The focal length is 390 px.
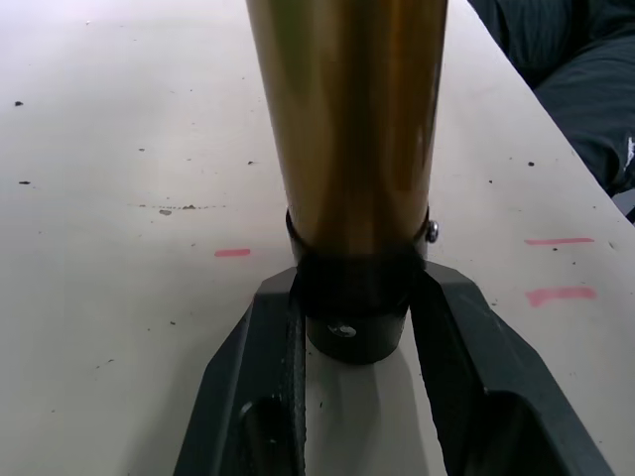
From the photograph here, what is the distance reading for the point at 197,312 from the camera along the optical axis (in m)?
0.108

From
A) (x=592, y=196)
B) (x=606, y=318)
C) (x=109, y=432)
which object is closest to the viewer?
(x=109, y=432)

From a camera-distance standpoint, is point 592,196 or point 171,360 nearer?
point 171,360

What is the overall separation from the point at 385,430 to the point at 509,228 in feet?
0.260

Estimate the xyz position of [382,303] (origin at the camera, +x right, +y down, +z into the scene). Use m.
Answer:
(0.014, 0.013, 0.082)

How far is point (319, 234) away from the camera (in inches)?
2.78

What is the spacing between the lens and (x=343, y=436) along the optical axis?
0.088 meters

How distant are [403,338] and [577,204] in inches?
3.43

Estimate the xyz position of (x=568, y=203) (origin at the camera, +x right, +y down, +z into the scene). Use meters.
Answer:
(0.090, -0.013, 0.138)

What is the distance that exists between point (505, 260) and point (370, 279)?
6.6cm

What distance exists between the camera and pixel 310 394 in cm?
9.4

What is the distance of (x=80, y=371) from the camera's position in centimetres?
9.7

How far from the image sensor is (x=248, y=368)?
0.205 ft

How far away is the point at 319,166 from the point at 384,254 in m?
0.021

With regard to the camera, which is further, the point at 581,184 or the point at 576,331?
the point at 581,184

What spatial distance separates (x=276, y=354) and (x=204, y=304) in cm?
5.3

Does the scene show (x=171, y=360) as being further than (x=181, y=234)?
No

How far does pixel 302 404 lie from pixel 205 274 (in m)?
0.055

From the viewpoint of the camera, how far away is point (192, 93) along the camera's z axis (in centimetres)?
17.5

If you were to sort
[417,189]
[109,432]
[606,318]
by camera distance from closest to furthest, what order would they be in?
[417,189] → [109,432] → [606,318]

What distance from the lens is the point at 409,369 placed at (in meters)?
0.098

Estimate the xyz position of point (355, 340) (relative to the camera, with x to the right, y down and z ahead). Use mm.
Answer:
(9, 23, 90)

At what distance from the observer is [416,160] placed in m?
0.063
